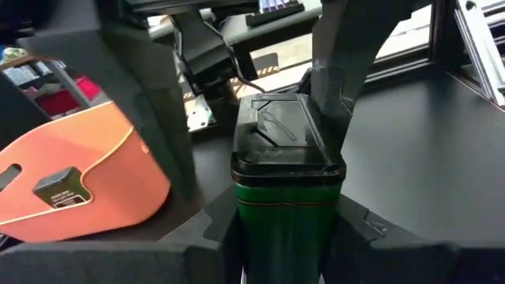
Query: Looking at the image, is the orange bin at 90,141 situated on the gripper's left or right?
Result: left
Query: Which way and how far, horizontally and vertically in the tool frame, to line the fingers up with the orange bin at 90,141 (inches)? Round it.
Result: 12 left and 4 down
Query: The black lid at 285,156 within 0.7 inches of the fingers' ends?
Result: nope
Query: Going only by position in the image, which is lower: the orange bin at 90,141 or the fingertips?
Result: the fingertips
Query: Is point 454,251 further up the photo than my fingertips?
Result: nope
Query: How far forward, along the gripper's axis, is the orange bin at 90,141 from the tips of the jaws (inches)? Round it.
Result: 12
